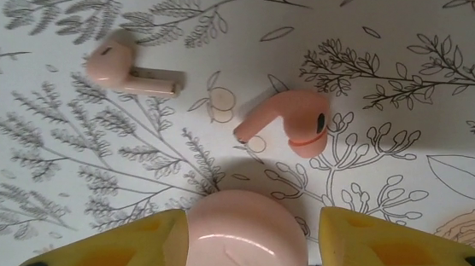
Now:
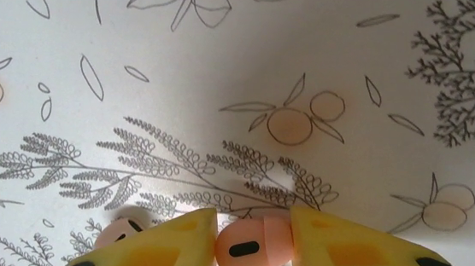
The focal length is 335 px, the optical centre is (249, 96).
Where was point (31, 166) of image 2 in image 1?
[30, 10]
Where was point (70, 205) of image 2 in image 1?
[67, 44]
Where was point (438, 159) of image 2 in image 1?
out of view
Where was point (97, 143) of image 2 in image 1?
out of view
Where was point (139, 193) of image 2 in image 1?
[121, 15]
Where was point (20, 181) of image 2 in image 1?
[24, 28]
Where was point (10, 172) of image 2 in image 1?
[15, 21]
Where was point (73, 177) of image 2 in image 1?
[66, 12]
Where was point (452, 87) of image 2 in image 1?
out of view
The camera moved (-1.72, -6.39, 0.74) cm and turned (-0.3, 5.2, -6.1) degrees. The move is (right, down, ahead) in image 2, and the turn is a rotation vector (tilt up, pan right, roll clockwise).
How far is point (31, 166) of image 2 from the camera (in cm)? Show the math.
Same point in image 1: (30, 10)
Lens distortion: small
Corrected for the turn = (30, 10) rotated by (0.3, -5.2, 6.1) degrees = (-5, -24)
Disparity in y = -24 − 166 = -190 px
Pixels from centre = -24 − 96 = -120 px
Depth = (focal length × move down − pixels from centre × move ahead) / disparity = (335 × (-6.39) − (-120) × 0.74) / (-190) = (-2140.65 − (-88.8)) / (-190) = -2051.85 / (-190) = 10.8 cm
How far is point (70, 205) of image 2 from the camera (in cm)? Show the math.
Same point in image 1: (67, 44)
Lens distortion: small
Corrected for the turn = (67, 44) rotated by (0.3, -5.2, 6.1) degrees = (33, 17)
Disparity in y = 17 − 205 = -188 px
Pixels from centre = 17 − 96 = -79 px
Depth = (focal length × move down − pixels from centre × move ahead) / disparity = (335 × (-6.39) − (-79) × 0.74) / (-188) = (-2140.65 − (-58.46)) / (-188) = -2082.19 / (-188) = 11.1 cm
